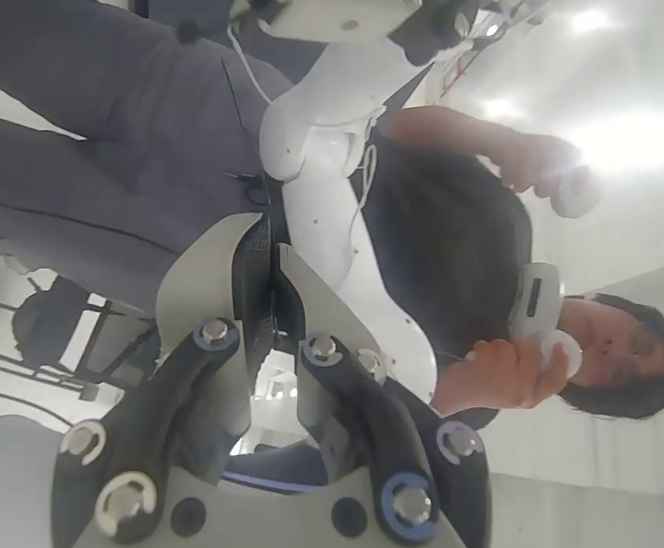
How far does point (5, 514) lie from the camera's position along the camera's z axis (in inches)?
9.30

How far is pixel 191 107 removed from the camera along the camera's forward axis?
1.493 feet

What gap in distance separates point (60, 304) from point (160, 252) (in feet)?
3.223

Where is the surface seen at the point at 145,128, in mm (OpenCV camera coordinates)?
(-266, -208, 452)

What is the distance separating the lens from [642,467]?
2.725 m

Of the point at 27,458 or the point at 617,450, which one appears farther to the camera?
the point at 617,450

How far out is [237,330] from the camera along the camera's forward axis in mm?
85

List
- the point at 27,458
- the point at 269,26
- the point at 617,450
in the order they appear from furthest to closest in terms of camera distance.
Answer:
the point at 617,450 > the point at 27,458 > the point at 269,26

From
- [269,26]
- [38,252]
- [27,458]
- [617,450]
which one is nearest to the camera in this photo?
[269,26]

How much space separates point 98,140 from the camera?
1.525 feet

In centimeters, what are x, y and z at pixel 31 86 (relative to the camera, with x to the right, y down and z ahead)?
(-44.2, -27.6, 43.5)

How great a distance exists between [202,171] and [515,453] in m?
3.624

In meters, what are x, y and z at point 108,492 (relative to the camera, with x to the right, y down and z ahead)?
(-0.036, 0.035, 0.054)

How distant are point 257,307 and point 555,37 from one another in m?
4.698

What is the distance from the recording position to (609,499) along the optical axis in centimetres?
276.4

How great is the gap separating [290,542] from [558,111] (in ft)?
14.090

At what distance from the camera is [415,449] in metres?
0.071

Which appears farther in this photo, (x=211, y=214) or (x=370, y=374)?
(x=211, y=214)

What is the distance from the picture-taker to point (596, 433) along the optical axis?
2.963 metres

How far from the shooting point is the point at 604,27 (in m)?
3.374

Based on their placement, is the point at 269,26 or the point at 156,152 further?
the point at 156,152

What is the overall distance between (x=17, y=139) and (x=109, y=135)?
0.397 feet

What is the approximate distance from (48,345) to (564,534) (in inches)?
134.86
